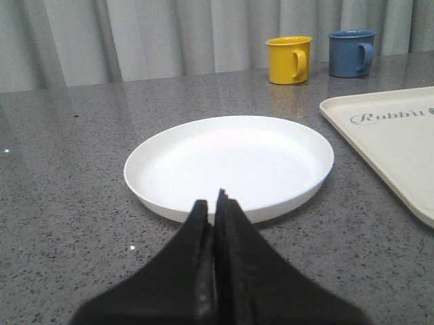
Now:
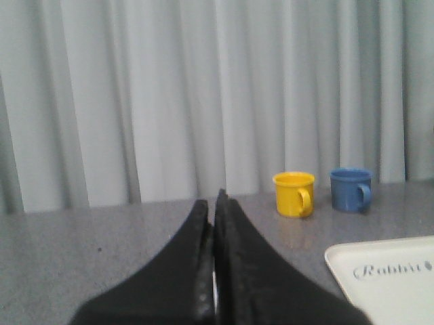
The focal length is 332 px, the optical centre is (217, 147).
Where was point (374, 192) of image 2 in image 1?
[375, 61]
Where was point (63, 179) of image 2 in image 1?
[33, 55]
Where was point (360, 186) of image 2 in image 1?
[362, 44]
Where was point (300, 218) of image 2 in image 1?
[294, 84]
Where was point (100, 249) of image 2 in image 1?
[77, 117]
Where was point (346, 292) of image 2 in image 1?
[343, 130]
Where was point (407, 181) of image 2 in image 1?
[411, 53]
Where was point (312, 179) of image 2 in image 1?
[310, 40]
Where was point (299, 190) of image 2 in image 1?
[294, 51]
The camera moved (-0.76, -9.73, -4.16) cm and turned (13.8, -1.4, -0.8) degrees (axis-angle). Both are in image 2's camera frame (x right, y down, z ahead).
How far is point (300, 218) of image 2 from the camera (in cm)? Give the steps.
In image 1: (294, 84)
Lens distortion: small
Without the rotation = (294, 84) rotated by (-13.8, 1.4, 0.8) degrees = (302, 166)
Parallax in y = 166 - 218 = -52 px
Pixels from centre = 166 - 147 = 19 px
Depth = (focal length * move down - pixels from centre * move ahead) / parallax = (332 * (-9.73) - 19 * (-4.16)) / (-52) = (-3230.36 - (-79.04)) / (-52) = -3151.32 / (-52) = 60.6 cm
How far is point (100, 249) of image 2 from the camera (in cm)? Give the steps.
In image 1: (77, 117)
Lens distortion: small
Without the rotation = (77, 117) rotated by (-13.8, 1.4, 0.8) degrees = (85, 195)
Parallax in y = 195 - 249 = -54 px
Pixels from centre = 195 - 147 = 48 px
Depth = (focal length * move down - pixels from centre * move ahead) / parallax = (332 * (-9.73) - 48 * (-4.16)) / (-54) = (-3230.36 - (-199.68)) / (-54) = -3030.68 / (-54) = 56.1 cm
